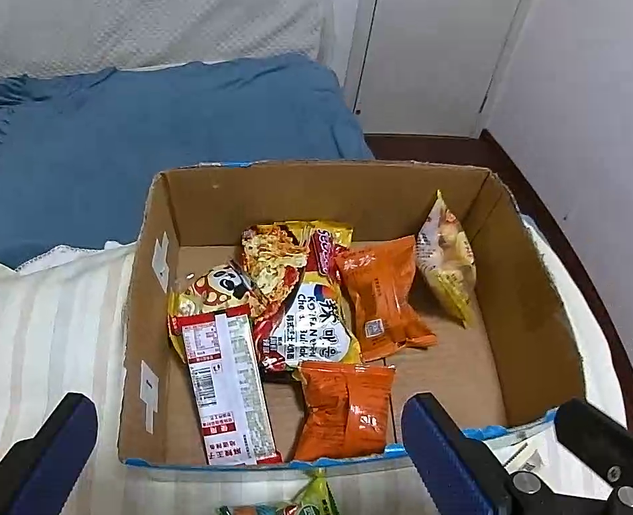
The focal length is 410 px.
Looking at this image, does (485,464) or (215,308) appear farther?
(215,308)

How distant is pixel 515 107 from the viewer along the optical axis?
6.894ft

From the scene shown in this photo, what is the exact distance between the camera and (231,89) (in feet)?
4.481

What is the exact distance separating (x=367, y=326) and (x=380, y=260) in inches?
2.80

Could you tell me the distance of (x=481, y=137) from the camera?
2475 mm

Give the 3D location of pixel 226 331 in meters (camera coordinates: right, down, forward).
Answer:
(-0.077, 0.064, 0.346)

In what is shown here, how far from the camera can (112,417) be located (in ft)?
1.032

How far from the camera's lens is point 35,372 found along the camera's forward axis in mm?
313

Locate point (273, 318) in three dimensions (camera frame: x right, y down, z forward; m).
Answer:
(-0.039, 0.055, 0.368)

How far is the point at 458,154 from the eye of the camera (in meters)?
2.324

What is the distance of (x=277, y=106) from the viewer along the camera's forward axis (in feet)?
4.414

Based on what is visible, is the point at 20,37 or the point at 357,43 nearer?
the point at 20,37

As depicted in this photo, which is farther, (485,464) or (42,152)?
(42,152)

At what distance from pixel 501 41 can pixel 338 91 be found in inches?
46.46

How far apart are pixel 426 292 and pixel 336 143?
0.921 metres

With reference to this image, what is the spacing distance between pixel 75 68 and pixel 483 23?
1.969 metres

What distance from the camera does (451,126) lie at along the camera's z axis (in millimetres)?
2397
